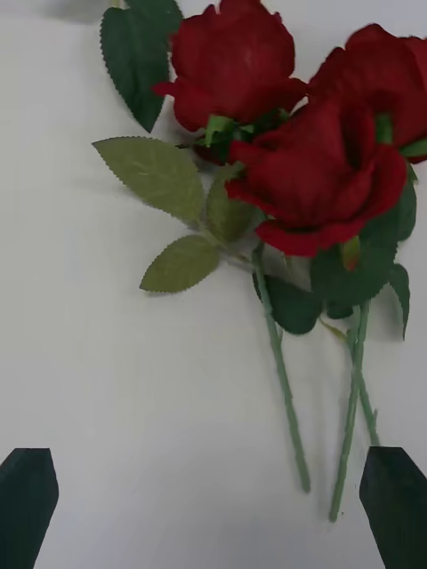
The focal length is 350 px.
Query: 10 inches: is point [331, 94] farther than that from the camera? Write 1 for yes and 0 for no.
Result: 0
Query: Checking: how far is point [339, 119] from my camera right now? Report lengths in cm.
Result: Somewhere near 16.5 centimetres.
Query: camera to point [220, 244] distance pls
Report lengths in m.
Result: Approximately 0.236 metres.
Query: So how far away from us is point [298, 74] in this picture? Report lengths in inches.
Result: I'd say 9.8 inches.
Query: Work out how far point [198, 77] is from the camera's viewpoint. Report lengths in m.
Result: Maybe 0.185 metres.
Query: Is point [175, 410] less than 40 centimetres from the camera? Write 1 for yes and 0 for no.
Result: 1
